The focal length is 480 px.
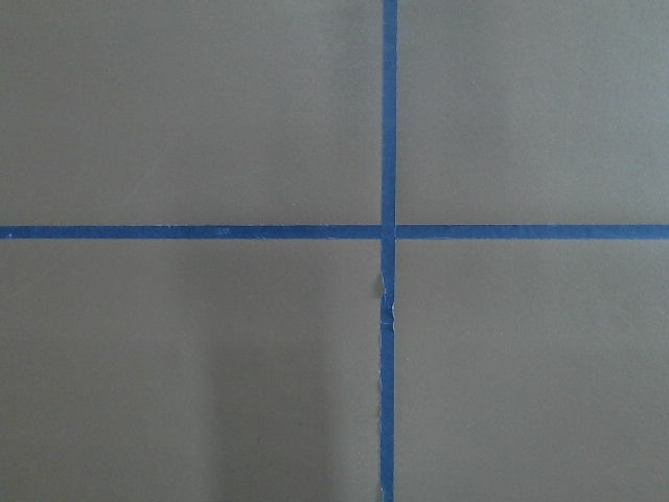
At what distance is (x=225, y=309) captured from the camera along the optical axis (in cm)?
35.9

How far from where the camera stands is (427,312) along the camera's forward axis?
0.348 metres

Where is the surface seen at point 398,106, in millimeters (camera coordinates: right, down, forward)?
(45, -104, 349)

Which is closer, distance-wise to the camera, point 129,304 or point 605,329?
point 605,329

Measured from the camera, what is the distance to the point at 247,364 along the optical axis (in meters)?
0.358

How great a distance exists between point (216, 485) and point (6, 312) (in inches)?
8.24

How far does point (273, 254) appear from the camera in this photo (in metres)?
0.356

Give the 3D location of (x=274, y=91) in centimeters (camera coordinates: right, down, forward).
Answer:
(-4.5, -11.6, 35.6)

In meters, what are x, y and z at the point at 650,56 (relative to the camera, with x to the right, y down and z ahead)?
(0.220, -0.135, 0.336)

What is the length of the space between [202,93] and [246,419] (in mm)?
245

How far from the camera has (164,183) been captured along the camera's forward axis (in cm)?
36.2

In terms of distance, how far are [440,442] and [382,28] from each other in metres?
0.302

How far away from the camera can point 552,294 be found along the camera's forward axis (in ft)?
1.120

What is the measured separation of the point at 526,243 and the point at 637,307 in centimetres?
8.8

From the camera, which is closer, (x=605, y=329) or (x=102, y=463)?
(x=605, y=329)

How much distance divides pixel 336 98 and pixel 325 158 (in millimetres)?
44

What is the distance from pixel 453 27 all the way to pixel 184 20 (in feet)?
0.650

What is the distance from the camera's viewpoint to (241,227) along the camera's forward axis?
358mm

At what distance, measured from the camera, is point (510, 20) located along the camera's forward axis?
0.343 meters

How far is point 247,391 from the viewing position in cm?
35.8
